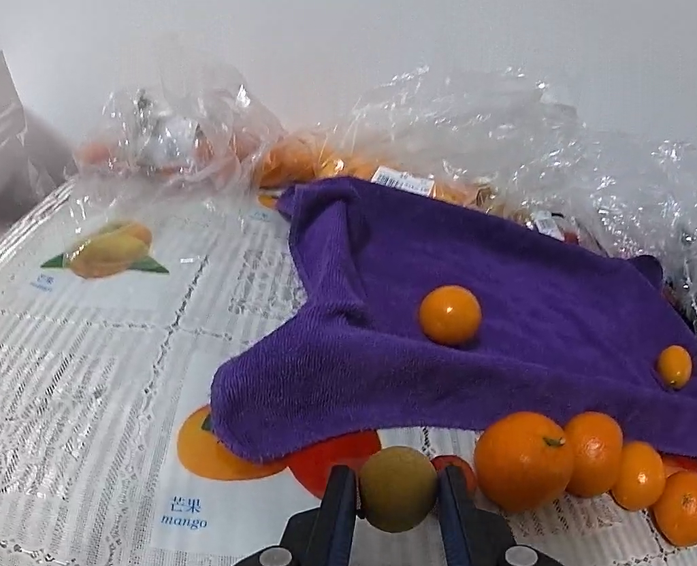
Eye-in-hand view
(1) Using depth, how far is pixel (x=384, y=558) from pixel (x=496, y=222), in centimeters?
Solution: 30.2 cm.
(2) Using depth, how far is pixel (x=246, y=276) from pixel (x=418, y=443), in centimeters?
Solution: 14.2 cm.
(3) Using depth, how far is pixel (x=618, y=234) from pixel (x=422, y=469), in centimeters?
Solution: 42.8 cm.
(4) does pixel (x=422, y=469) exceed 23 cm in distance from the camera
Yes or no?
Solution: No.
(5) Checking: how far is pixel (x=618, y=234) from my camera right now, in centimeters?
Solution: 40.5 cm.
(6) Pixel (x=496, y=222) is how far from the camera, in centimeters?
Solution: 35.3 cm.
